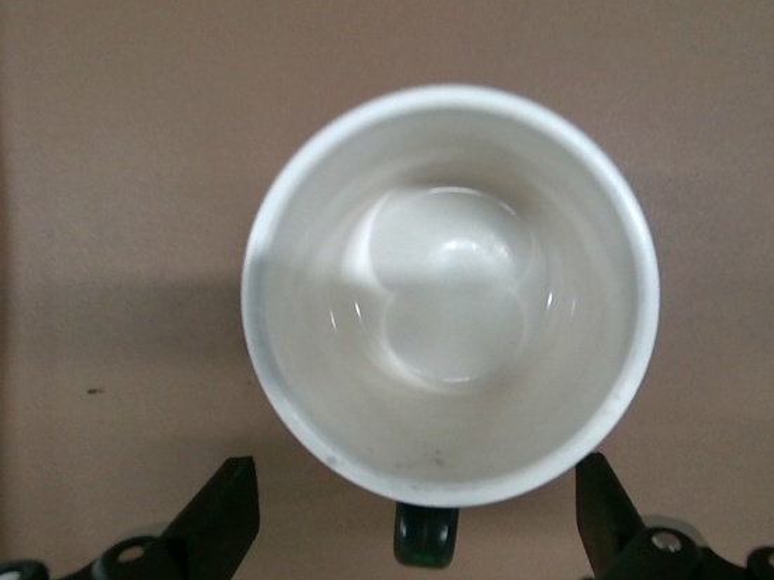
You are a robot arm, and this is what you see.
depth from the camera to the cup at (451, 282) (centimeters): 19.8
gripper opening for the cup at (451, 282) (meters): 0.097
